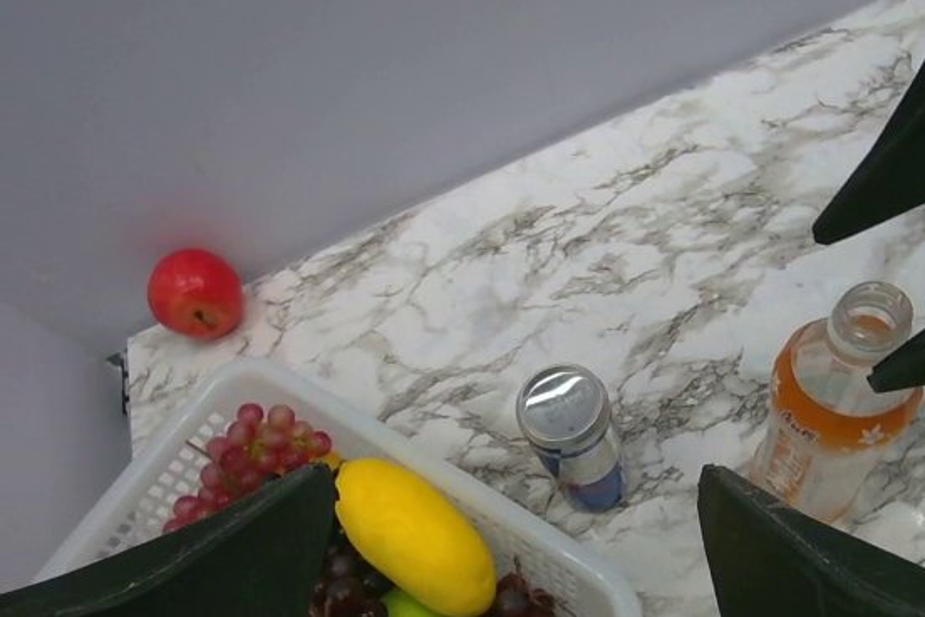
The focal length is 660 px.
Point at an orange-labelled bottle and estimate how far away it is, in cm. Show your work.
Position in the image: (831, 428)
Opposite edges: (780, 352), (895, 435)
Size in pixels = sqrt((895 - 780)**2 + (435 - 352)**2) = 142 px
Actual size ~ 6.2 cm
Depth = focal length * actual size / size in pixels = 660 * 6.2 / 142 = 28.8 cm
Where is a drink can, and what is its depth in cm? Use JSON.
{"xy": [563, 403], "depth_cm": 35.5}
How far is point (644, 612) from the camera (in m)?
0.434
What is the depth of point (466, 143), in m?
0.611
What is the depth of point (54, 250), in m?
0.552
